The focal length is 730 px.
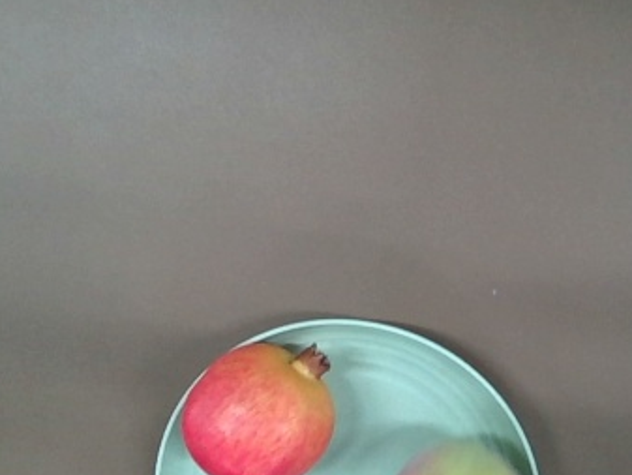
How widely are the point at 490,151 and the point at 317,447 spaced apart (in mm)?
186

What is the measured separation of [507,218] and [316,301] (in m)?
0.119

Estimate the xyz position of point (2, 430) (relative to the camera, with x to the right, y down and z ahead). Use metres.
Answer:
(-0.198, 0.123, 0.470)

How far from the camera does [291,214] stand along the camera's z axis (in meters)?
0.421

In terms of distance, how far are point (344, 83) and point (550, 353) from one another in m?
0.191

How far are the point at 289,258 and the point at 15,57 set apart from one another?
0.647ft

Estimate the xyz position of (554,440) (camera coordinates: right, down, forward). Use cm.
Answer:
(13.8, 11.8, 40.5)

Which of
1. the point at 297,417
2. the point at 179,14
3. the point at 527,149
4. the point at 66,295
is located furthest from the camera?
the point at 66,295

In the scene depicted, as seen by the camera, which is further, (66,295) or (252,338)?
(66,295)

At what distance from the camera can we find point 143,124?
1.418ft

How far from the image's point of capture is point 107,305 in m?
0.448

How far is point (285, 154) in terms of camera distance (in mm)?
418

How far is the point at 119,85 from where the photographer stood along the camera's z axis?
433 millimetres

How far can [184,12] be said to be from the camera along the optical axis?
0.421m

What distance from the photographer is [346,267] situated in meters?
0.419

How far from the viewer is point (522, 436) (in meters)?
0.381

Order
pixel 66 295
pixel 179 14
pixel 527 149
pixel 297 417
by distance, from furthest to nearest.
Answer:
pixel 66 295 > pixel 179 14 > pixel 527 149 > pixel 297 417

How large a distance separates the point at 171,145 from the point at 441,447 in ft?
0.753

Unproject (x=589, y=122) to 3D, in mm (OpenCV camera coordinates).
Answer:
(148, -62, 385)

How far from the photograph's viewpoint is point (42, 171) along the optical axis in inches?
17.58

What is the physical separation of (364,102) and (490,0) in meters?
0.086

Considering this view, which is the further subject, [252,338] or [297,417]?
[252,338]
